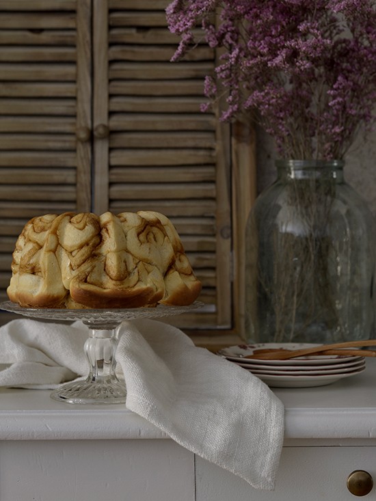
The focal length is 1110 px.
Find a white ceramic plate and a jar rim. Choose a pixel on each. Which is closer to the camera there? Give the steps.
White ceramic plate: at (301, 360), depth ≈ 148.8 cm
Jar rim: at (310, 163), depth ≈ 175.2 cm
Compare the depths: 148.8 < 175.2
Closer: white ceramic plate
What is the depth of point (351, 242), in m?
1.760
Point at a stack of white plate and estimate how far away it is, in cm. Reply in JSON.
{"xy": [294, 366], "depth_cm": 147.6}
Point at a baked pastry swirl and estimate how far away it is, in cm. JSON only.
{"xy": [101, 262], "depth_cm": 137.9}
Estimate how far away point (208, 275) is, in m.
1.886
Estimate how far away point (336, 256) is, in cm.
175.5
